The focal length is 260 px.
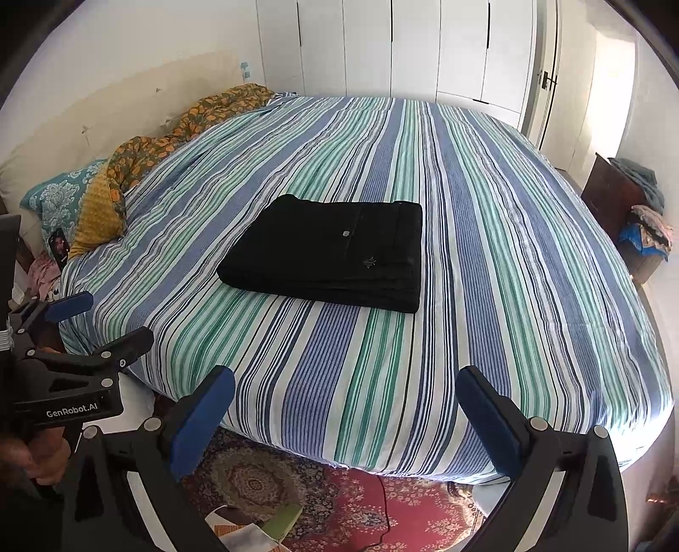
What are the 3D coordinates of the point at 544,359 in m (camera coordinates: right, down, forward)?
(0.285, 0.093, 0.285)

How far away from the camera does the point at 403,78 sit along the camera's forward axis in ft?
5.311

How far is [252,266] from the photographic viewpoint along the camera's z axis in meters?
0.390

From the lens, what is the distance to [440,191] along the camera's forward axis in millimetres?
558

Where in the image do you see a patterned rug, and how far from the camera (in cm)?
[339, 500], 55.8 cm

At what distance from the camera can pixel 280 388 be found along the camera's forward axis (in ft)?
0.952

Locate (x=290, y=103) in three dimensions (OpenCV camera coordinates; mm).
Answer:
(-325, -1153, 1262)

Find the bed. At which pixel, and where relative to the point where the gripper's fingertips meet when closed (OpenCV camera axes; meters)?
(487,263), offset (0.253, -0.089, 0.284)

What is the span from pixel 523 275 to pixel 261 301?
45.3 centimetres

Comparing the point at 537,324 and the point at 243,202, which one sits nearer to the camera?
the point at 537,324

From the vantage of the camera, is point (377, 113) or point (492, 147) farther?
point (377, 113)

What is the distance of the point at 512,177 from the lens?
0.629 meters

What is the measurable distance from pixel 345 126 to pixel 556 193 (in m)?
0.839

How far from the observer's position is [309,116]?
105.8 centimetres

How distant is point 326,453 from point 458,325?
0.797 ft

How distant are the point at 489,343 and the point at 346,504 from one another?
59.8 cm

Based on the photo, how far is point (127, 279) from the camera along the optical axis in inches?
17.27

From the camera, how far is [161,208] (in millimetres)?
613

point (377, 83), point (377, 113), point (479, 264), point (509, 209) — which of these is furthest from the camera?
point (377, 83)
